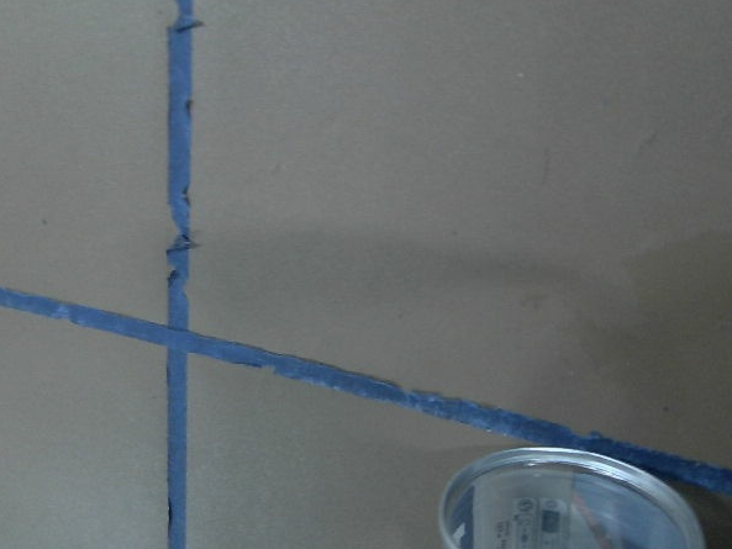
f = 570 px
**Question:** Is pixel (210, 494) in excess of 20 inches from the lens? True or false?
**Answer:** false

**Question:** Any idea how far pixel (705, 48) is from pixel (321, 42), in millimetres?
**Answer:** 119 millimetres

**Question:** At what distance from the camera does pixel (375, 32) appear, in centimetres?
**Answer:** 19.3 centimetres

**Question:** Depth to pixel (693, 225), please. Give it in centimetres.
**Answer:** 17.9 centimetres

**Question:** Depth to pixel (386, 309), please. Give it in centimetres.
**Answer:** 21.8 centimetres

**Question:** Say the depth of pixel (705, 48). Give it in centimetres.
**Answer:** 16.7 centimetres

